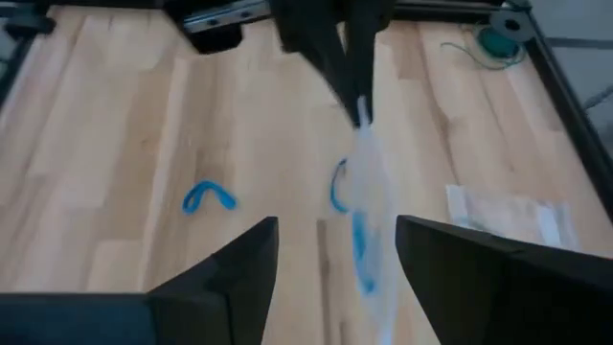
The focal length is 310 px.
Relative to the camera, is point <562, 73> nearer than point <165, 253>? (yes/no)
Answer: no
Point <301, 304> is how far from the camera? A rough figure will do. Answer in a sentence.
Answer: Point <301, 304> lies at roughly 30 cm from the camera.
Give me the direct distance from point <550, 184> to point <340, 214>. A rough figure will do. Answer in a sentence.
Answer: Between point <550, 184> and point <340, 214>, the distance is 27 cm.
Tell me the distance between point <165, 253> and point <303, 159>. A rough figure will do. Answer in a sentence.
Answer: The vector from point <165, 253> to point <303, 159> has a length of 18 cm.
Find the distance between point <493, 60> and the camera. A rough figure will do. Answer in a sentence.
Answer: The z-distance from the camera to point <493, 60> is 47 cm.
Tell me how far into the scene point <340, 214> sits, measured from the camera. A rough figure will do. Answer in a sentence.
Answer: The image puts point <340, 214> at a depth of 34 cm.
What is the distance between point <562, 73> and point <493, 60>, measured point to point? A rough figure will do. Answer in a sentence.
Answer: Point <493, 60> lies at a distance from point <562, 73> of about 9 cm.
Depth to point <550, 184>, please. A rough figure will do. Answer in a sentence.
Answer: The estimated depth of point <550, 184> from the camera is 39 cm.
